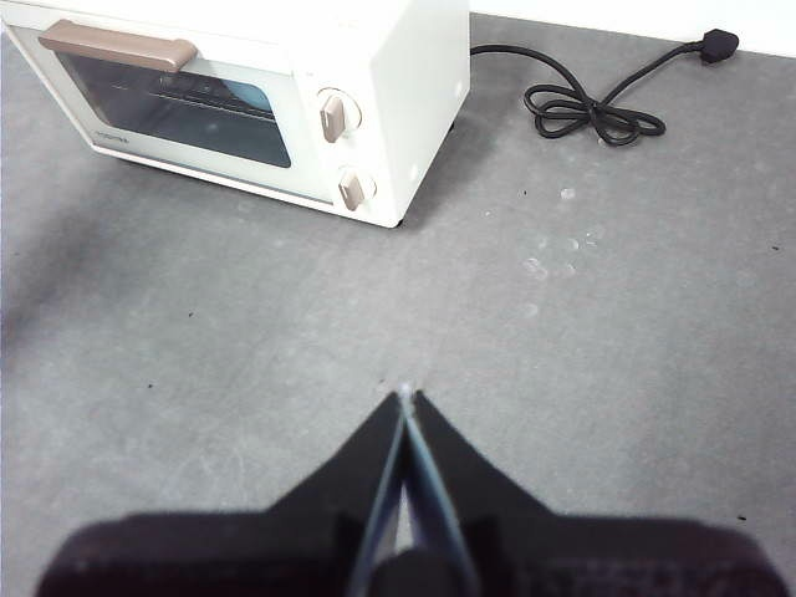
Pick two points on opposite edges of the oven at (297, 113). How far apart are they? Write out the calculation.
Real size: about 38.9 cm
Edges: (65, 113), (457, 113)
Size in the image = 457 - 65 = 392 px
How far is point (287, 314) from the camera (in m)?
0.504
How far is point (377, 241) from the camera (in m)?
0.542
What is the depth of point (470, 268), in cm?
51.6
